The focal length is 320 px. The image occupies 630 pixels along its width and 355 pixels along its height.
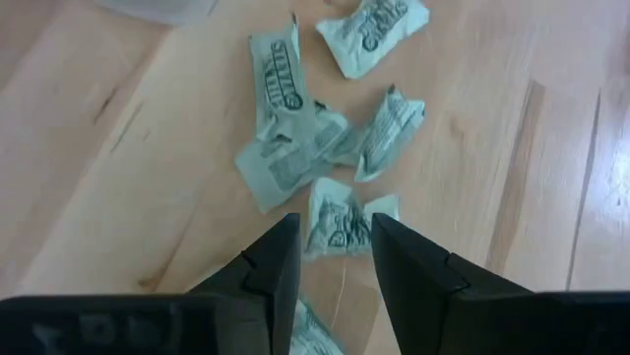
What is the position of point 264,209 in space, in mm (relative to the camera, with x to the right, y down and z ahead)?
(-20, 14, 137)

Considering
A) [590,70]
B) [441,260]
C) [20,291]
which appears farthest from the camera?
[590,70]

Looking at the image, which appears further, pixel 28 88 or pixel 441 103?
pixel 441 103

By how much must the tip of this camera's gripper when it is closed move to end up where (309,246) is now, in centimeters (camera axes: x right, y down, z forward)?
(-1.2, 1.0, 2.2)

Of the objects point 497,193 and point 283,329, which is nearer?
point 283,329

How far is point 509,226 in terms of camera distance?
155 millimetres

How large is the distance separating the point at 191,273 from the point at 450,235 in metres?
0.115

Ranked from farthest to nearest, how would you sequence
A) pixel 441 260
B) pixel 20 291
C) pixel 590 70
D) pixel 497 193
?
1. pixel 590 70
2. pixel 497 193
3. pixel 20 291
4. pixel 441 260

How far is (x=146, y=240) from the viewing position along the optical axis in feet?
0.415

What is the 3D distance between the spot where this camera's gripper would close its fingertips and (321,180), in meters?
0.031

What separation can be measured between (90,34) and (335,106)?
11.3cm

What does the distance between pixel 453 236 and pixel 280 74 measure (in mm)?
108

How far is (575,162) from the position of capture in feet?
0.556

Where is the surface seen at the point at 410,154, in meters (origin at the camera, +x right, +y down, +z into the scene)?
(0.047, -0.011, 0.154)

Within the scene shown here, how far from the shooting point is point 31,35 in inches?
5.30

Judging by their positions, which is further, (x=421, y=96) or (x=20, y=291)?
(x=421, y=96)

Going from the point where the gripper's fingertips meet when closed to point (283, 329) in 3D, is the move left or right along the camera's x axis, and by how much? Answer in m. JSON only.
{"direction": "left", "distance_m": 0.017}

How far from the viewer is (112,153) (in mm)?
131

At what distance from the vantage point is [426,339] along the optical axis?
6.7 centimetres

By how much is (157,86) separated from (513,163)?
0.573ft

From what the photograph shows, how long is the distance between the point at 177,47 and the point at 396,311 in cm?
13.9

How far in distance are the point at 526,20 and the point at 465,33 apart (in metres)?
0.043

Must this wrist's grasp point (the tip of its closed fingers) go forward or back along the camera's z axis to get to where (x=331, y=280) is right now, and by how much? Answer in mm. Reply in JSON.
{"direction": "forward", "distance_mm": 27}

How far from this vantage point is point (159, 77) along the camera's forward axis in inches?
5.53

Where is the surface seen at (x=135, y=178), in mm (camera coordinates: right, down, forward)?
(-72, 1, 130)

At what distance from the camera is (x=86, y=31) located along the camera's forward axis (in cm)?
13.9

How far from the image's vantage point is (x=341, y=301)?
0.135m
